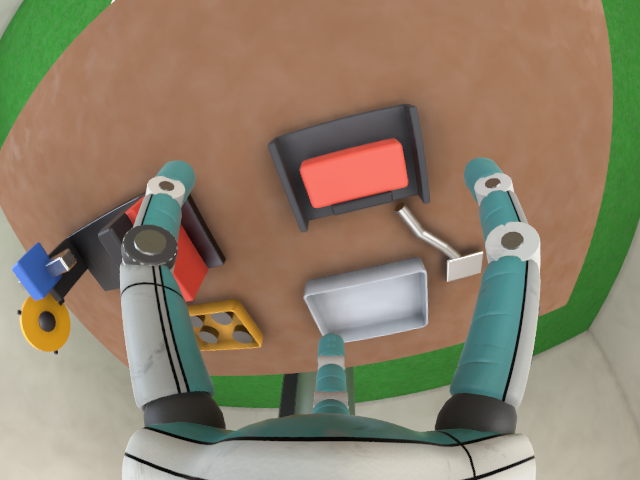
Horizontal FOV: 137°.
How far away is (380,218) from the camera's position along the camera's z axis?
0.305m

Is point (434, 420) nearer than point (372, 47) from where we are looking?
No

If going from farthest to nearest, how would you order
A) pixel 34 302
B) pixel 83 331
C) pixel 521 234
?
pixel 83 331 > pixel 34 302 > pixel 521 234

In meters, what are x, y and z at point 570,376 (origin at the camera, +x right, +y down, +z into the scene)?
(2.578, 1.405, 1.621)

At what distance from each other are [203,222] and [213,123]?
12.2 cm

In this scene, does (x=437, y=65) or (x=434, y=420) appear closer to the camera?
(x=437, y=65)

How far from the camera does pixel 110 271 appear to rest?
0.358 meters

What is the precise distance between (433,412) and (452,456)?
2805 mm

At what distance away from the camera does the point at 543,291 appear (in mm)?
374

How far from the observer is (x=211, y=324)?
429 mm

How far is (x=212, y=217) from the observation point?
1.021 ft

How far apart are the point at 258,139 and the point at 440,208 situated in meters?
0.220

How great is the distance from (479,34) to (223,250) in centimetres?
39.8

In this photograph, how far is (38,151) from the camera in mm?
245

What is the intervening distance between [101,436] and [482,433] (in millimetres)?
3254

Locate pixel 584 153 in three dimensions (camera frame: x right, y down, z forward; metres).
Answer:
(0.371, -0.121, 0.229)

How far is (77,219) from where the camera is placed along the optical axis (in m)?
0.317

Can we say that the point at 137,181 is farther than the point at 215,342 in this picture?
No

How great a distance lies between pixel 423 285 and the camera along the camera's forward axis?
13.27 inches

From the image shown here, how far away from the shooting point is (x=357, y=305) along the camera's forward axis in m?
0.384

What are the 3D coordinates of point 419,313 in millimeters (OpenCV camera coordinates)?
(157, 116, 391)

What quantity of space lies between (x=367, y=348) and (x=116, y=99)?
543 mm

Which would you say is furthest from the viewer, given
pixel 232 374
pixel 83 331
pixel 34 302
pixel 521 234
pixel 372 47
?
pixel 83 331
